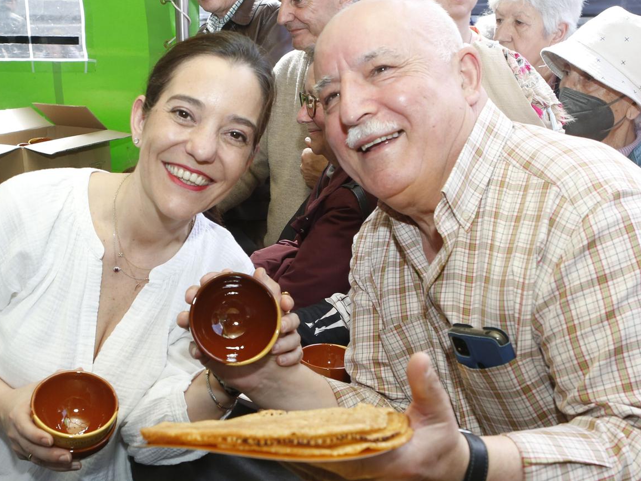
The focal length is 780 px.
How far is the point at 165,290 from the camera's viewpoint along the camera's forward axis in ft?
5.17

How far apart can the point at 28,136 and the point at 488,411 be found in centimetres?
331

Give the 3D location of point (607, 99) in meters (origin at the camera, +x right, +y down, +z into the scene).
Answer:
(1.11, -0.54, 3.06)

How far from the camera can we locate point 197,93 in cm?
155

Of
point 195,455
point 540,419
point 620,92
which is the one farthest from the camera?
point 620,92

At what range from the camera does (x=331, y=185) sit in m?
2.55

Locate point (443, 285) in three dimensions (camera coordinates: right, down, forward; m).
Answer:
(0.20, 0.07, 1.25)

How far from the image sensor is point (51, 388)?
4.36 feet

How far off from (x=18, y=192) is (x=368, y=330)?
2.44ft

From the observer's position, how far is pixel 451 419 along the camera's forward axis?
0.94 meters

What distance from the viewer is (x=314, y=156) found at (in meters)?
2.85

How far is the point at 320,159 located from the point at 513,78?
72cm

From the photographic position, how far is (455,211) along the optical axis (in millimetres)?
1227

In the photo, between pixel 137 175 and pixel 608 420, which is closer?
pixel 608 420

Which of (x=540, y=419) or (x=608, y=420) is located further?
(x=540, y=419)

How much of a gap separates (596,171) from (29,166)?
9.91 ft

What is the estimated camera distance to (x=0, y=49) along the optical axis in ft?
14.6

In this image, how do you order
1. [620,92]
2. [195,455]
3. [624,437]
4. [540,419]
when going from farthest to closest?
[620,92] → [195,455] → [540,419] → [624,437]

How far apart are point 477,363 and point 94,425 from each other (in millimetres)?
652

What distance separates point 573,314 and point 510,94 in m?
1.51

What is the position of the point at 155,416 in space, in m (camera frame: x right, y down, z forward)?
(-0.32, 0.34, 1.49)

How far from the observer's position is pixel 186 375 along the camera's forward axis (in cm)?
157
